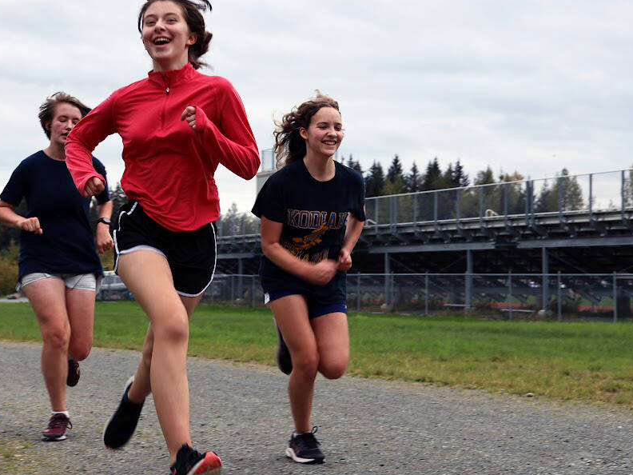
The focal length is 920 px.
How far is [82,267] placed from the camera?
6289mm

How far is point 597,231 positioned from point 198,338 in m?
18.9

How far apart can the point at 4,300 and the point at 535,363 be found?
60782 millimetres

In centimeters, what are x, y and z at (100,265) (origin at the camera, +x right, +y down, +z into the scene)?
(-148, 19, 629)

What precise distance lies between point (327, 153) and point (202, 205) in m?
1.15

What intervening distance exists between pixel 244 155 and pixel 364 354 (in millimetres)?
9222

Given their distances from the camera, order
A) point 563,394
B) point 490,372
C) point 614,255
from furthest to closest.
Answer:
point 614,255, point 490,372, point 563,394

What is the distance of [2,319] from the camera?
995 inches

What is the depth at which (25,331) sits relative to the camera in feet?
61.8

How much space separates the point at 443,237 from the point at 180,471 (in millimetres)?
34399

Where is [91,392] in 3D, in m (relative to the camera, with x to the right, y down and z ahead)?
(-2.02, 1.39, 8.31)

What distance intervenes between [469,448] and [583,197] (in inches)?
1069

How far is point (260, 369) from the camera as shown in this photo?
10.9 metres

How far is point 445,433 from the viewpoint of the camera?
244 inches

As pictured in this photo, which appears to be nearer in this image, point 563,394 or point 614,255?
point 563,394

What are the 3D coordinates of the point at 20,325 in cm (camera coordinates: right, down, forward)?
(-692, 206, 2153)

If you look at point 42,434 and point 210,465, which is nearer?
point 210,465

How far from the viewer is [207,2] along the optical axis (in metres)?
4.42

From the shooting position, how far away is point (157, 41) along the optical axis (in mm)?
4169

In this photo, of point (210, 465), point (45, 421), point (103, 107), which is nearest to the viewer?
point (210, 465)

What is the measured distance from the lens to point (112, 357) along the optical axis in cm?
1236

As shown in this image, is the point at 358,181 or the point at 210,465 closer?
the point at 210,465

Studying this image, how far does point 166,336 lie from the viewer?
382cm
